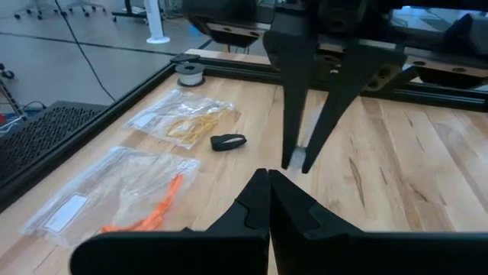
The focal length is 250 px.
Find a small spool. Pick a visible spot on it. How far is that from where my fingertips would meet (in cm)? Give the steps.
Where the fingertips would meet: pixel (269, 183), depth ≈ 11.0 cm
Small spool: pixel (188, 69), depth ≈ 59.3 cm
Ahead = object depth - fingertip depth = 59.3 - 11.0 = 48.3 cm
Right of the fingertips ≈ -14.8 cm
Down from the fingertips ≈ -18.7 cm
Total distance = √(ahead² + right² + down²) = √(48.3² + (-14.8)² + (-18.7)²) = 53.9 cm
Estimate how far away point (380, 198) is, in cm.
32.8
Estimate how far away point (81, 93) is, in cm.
214.8
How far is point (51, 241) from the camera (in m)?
0.267
